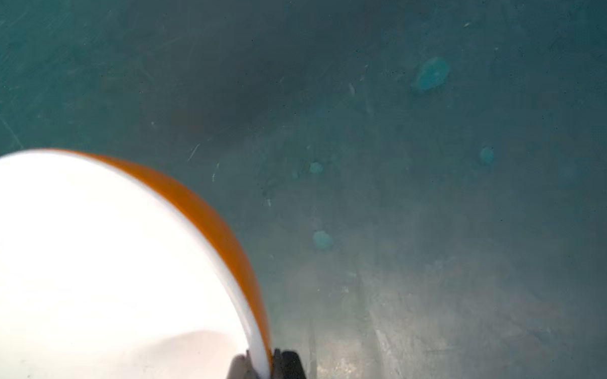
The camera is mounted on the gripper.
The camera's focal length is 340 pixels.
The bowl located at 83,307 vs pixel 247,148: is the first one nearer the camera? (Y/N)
Y
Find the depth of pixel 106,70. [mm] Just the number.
245
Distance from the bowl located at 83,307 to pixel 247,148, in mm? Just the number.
144
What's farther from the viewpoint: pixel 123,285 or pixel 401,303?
pixel 401,303
